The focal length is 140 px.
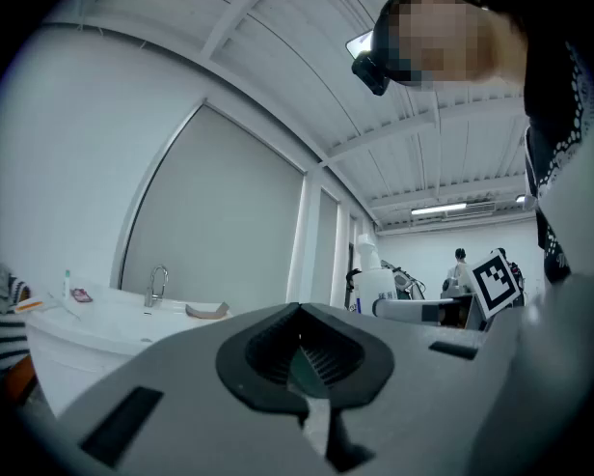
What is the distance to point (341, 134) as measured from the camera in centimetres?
169.7

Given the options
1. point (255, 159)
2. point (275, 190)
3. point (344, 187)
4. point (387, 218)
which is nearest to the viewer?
point (255, 159)

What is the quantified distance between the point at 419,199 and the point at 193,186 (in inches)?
146.94

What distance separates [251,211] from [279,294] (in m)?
0.971

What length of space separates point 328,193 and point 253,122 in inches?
66.31

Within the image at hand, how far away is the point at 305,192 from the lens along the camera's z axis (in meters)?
2.003

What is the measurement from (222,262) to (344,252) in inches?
79.99

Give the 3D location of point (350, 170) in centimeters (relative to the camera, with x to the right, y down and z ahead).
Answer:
(95.9, -121.9, 237.9)

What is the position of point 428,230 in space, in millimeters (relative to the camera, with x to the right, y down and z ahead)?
(3774, -211, 3302)

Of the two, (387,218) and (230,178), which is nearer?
(230,178)

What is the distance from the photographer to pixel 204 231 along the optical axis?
109.8 cm

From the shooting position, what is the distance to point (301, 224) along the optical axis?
1.890 m

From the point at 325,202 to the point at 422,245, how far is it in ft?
11.170

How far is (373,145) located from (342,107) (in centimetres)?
61.6

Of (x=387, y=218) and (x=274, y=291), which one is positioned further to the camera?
(x=387, y=218)

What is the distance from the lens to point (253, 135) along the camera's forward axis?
1.468 metres

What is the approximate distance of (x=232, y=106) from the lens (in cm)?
112.4

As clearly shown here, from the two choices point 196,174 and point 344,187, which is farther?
point 344,187

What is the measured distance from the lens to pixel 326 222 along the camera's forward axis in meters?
2.444

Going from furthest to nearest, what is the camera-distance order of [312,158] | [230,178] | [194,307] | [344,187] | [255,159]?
[344,187]
[312,158]
[255,159]
[230,178]
[194,307]

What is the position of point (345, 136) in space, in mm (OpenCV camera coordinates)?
(671, -1413, 1717)

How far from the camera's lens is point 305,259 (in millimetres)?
1716

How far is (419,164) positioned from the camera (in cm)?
183.8
